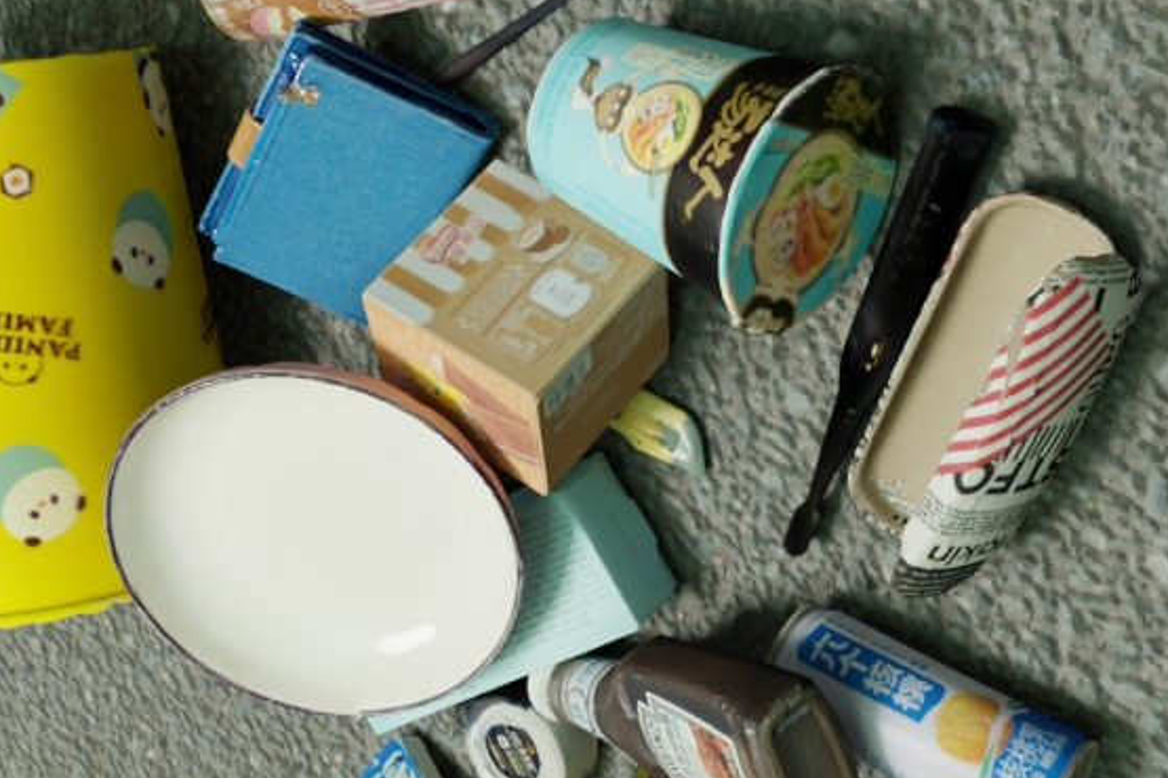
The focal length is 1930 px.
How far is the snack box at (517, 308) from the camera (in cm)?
83.4
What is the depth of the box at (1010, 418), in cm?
75.1
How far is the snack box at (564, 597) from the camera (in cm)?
92.3
